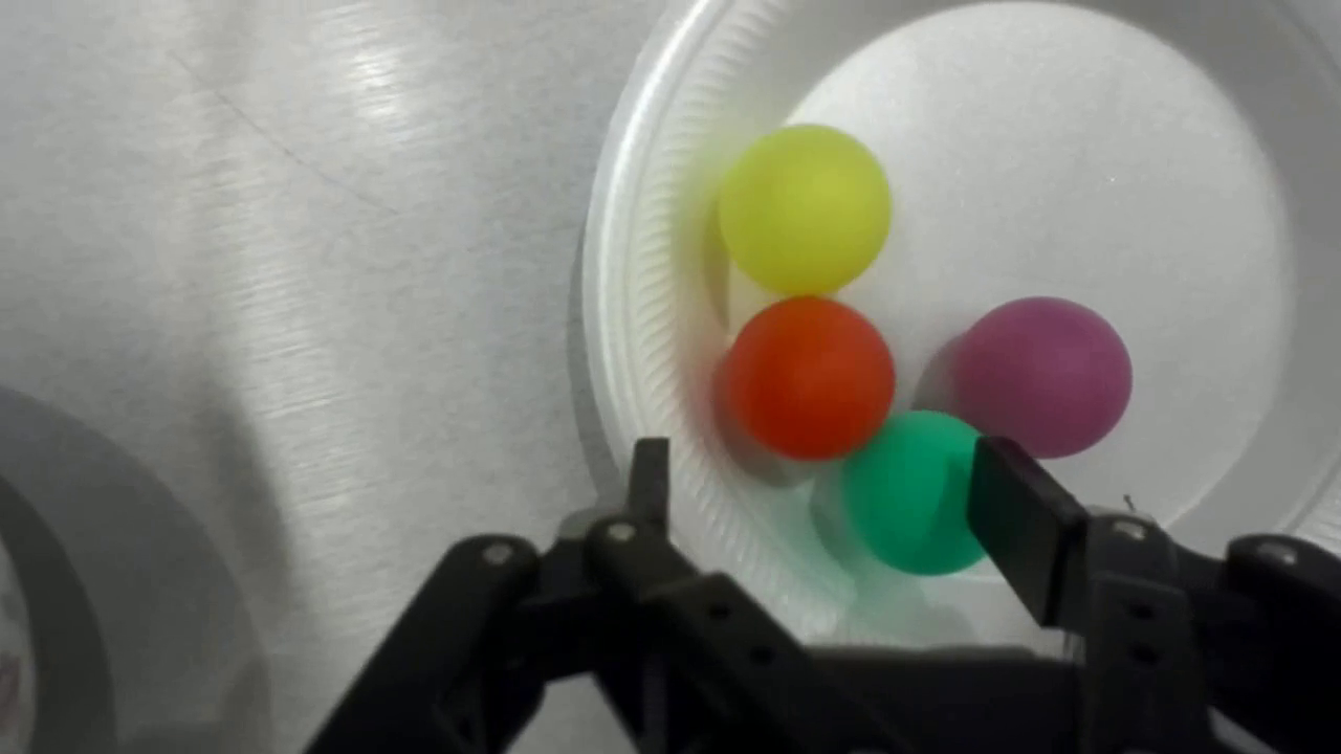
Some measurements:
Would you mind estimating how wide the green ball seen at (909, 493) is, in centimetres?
2.7 centimetres, roughly.
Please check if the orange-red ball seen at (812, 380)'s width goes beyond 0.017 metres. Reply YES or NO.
YES
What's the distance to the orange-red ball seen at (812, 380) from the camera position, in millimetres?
The camera is 165 millimetres from the orange-red ball seen at (812, 380).
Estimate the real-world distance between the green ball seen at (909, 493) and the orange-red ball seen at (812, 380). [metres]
0.033 metres or so.
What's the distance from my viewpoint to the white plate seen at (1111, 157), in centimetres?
Roughly 20.1 centimetres from the viewpoint.
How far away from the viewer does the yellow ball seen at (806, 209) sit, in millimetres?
The depth is 165 millimetres.
